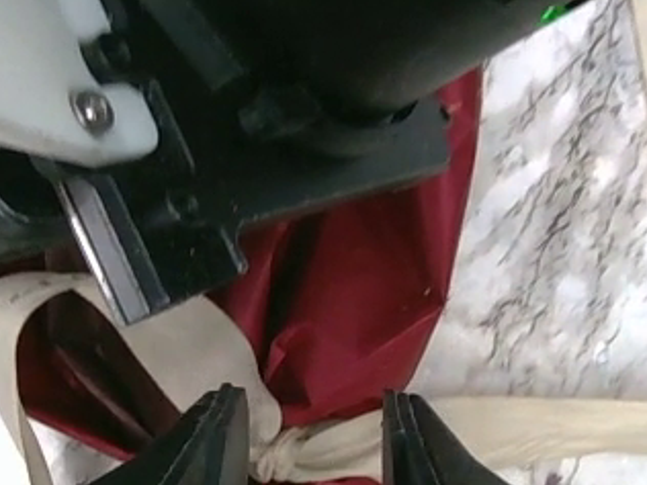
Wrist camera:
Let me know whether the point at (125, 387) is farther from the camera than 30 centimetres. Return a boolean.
false

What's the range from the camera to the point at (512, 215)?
25.5 centimetres

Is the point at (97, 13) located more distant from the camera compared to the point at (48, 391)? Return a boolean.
false

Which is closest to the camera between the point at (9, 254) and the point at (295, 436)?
the point at (9, 254)

